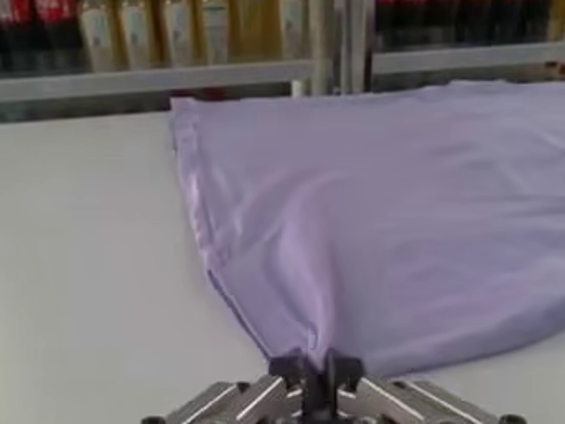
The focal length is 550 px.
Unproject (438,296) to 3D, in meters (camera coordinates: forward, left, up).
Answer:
(0.278, -0.081, -0.043)

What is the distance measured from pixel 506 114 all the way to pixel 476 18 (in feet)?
2.318

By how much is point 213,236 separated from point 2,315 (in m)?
0.122

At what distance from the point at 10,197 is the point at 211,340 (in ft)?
0.727

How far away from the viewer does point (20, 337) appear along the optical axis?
0.255 metres

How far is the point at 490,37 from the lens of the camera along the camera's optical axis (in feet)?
3.829

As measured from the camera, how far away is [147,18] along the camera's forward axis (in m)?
1.012

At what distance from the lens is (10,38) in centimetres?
98.3

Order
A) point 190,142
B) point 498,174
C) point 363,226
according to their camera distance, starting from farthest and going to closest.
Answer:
1. point 190,142
2. point 498,174
3. point 363,226

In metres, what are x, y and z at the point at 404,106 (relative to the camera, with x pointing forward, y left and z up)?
(0.555, -0.123, 0.106)

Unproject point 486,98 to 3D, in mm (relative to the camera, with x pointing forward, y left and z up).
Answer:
(572, -213, 118)

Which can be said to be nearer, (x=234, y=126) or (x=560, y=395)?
(x=560, y=395)

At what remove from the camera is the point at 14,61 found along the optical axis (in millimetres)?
1002

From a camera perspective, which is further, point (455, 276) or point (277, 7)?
point (277, 7)

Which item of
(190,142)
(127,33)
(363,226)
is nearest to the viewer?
(363,226)

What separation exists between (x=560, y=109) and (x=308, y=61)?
61.0cm

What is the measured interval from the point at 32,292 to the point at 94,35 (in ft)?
2.717

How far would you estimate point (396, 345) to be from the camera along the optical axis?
0.804 ft

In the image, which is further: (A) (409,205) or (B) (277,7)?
(B) (277,7)

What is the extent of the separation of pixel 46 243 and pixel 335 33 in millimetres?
793

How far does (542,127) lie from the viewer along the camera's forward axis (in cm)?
49.4

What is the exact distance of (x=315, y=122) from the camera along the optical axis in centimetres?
51.2

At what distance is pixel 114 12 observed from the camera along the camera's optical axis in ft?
3.308
